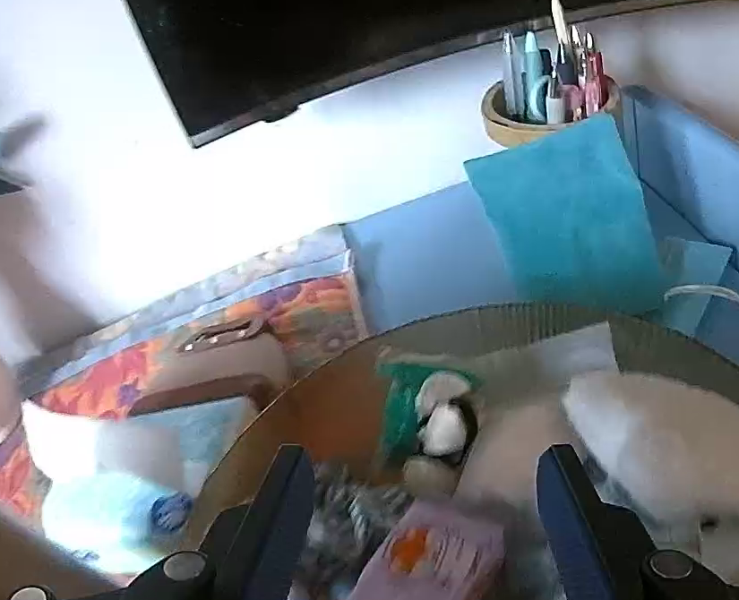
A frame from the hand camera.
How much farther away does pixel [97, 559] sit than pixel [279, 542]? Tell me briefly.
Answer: I'd say 18.2 centimeters.
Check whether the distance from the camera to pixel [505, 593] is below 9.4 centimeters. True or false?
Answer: False
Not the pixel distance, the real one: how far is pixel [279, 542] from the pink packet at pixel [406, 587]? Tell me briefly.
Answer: Best guess: 11.0 centimeters.
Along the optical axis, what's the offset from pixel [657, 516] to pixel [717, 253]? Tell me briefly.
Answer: 18.1 centimeters farther.
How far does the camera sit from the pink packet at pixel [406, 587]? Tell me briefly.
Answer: Roughly 17.8 centimeters.
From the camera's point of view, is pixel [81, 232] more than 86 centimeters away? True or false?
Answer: False
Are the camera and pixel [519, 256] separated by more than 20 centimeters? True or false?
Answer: True
